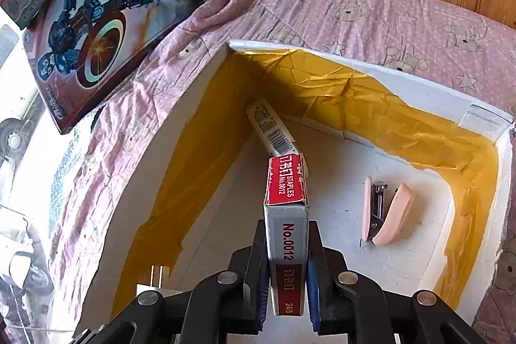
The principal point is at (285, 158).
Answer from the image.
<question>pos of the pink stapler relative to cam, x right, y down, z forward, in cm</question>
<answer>8.0, 5.6, 20.3</answer>
